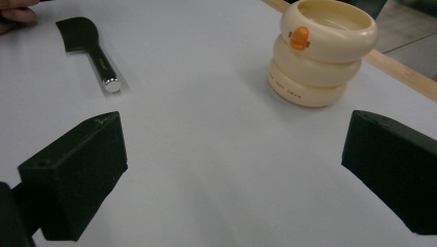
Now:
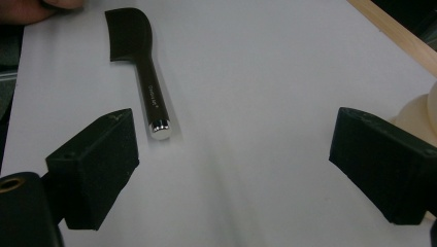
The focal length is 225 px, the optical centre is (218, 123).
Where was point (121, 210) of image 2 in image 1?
hidden
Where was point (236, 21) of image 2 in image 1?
[165, 16]
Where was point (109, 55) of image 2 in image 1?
[64, 48]
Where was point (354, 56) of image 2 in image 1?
[257, 26]
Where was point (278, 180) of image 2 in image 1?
[203, 102]
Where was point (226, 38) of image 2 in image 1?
[158, 27]
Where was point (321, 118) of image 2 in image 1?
[233, 64]
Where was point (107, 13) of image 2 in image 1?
[58, 23]
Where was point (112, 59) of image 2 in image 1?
[67, 50]
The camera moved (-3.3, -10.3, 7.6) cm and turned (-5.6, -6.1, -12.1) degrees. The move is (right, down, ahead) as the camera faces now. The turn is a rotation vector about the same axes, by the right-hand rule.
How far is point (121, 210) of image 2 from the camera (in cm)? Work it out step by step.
Match in image 1: hidden, so can't triangulate
Depth ≈ 16.8 cm
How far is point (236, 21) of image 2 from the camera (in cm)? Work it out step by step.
Match in image 1: (165, 16)
Lens distortion: small
Corrected for the turn = (165, 16) rotated by (5.6, 6.1, 12.1) degrees = (214, -17)
Shift in y = -17 - 21 = -38 px
Pixels from centre = -17 - 123 = -140 px
Depth = (focal length × move down - pixels from centre × move ahead) / shift = (225 × (-10.3) - (-140) × 7.6) / (-38) = (-2317.5 - (-1064)) / (-38) = -1253.5 / (-38) = 33.0 cm
